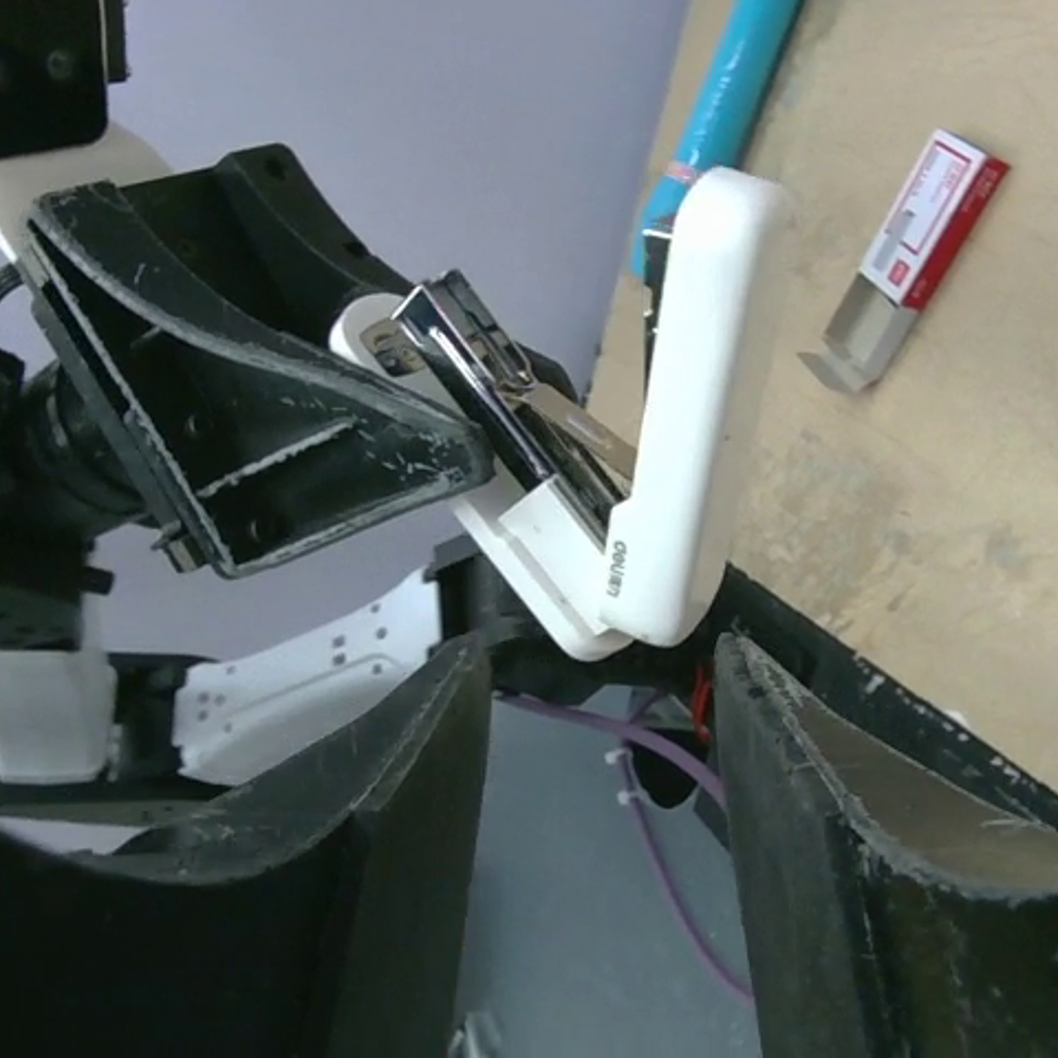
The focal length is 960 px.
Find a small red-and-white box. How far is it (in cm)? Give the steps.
Location: (948, 188)
Edge pixels: (831, 384), (974, 146)
Size in the image = √((974 − 831)² + (384 − 146)²) = 278 px
Physical size ≈ 11.8 cm
Distance from the camera = focal length × physical size / size in the image = 960 × 11.8 / 278 = 40.7 cm
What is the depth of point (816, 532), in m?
0.469
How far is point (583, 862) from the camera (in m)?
0.625
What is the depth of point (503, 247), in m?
0.719
